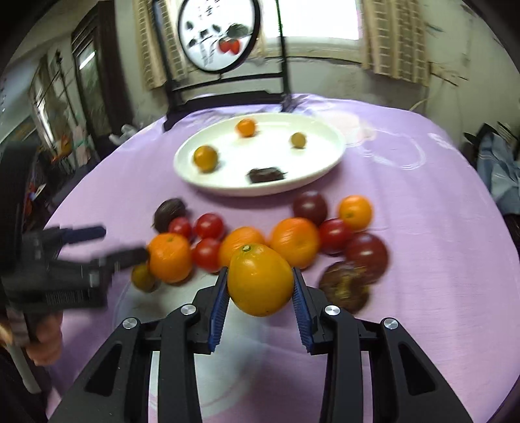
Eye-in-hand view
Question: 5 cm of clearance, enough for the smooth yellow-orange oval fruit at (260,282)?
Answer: yes

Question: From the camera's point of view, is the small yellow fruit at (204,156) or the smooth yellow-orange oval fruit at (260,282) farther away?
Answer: small yellow fruit

